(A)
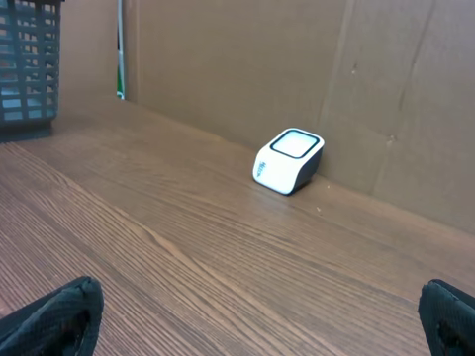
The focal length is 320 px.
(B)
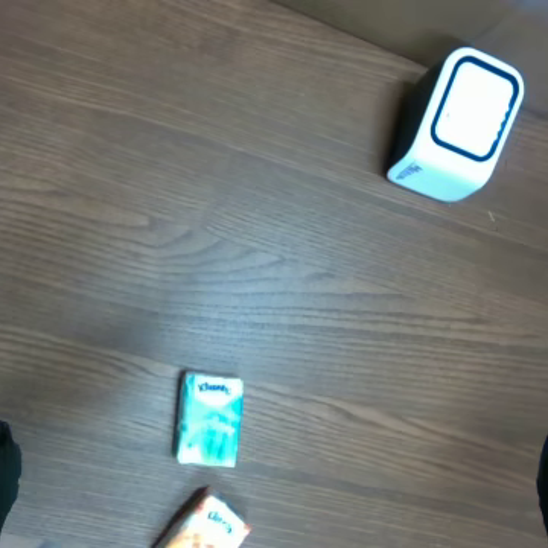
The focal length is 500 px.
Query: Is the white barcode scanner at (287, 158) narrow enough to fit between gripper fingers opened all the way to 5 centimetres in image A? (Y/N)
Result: N
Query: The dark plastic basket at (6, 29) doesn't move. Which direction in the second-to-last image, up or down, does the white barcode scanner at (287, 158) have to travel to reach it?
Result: Up
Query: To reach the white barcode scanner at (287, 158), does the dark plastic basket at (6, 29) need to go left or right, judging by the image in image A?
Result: Right
